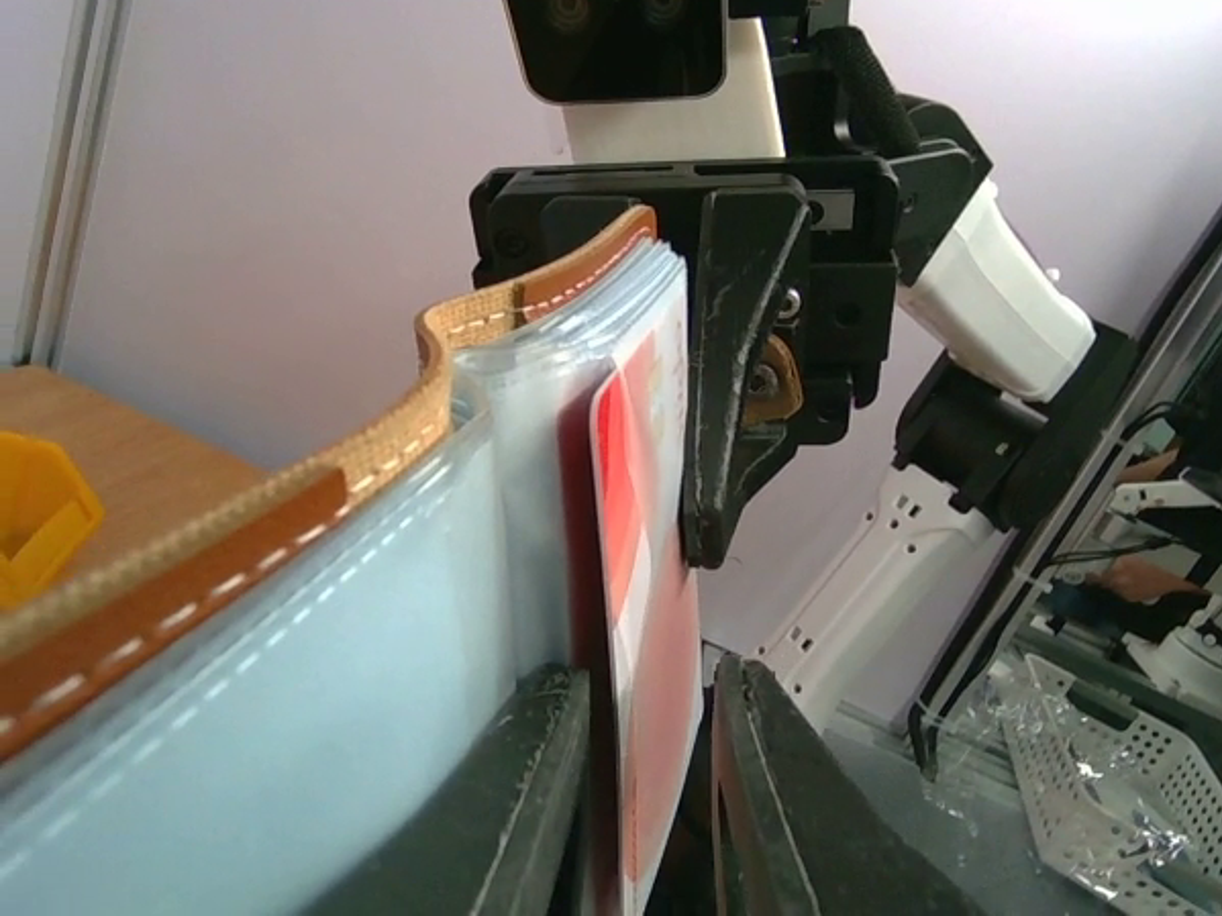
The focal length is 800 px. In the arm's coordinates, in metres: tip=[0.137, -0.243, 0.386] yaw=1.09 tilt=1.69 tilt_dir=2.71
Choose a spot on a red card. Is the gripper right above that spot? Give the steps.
Red card: at (649, 549)
Where the gripper would land: (649, 707)
Error right in the image ≈ -0.006 m
Error up in the image ≈ 0.012 m
Image right, in the arm's axes = (cos(yaw), sin(yaw)) = (cos(1.09), sin(1.09)) = (0.462, 0.887)
Image up, in the arm's axes = (-sin(yaw), cos(yaw)) = (-0.887, 0.462)
Move = error right · image right + error up · image up = -0.006 · (0.462, 0.887) + 0.012 · (-0.887, 0.462) = (-0.013, 0.000) m
Target = tip + move = (0.137, -0.243) + (-0.013, 0.000) = (0.124, -0.243) m
Distance to move = √((-0.013)² + 0.000²) = 0.013 m
Lined up (within 0.02 m)? 0.013 < 0.02, so yes
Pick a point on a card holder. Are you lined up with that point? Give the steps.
Card holder: at (307, 613)
Where the gripper would land: (649, 707)
Error right in the image ≈ -0.033 m
Error up in the image ≈ -0.038 m (measured in the arm's xy plane; from this camera angle, the point appears above the landing spot)
Image right, in the arm's axes = (cos(yaw), sin(yaw)) = (cos(1.09), sin(1.09)) = (0.462, 0.887)
Image up, in the arm's axes = (-sin(yaw), cos(yaw)) = (-0.887, 0.462)
Move = error right · image right + error up · image up = -0.033 · (0.462, 0.887) + (-0.038) · (-0.887, 0.462) = (0.018, -0.047) m
Target = tip + move = (0.137, -0.243) + (0.018, -0.047) = (0.155, -0.290) m
Distance to move = √(0.018² + (-0.047)²) = 0.050 m
Lined up (within 0.02 m)? 0.050 ≥ 0.02, so no
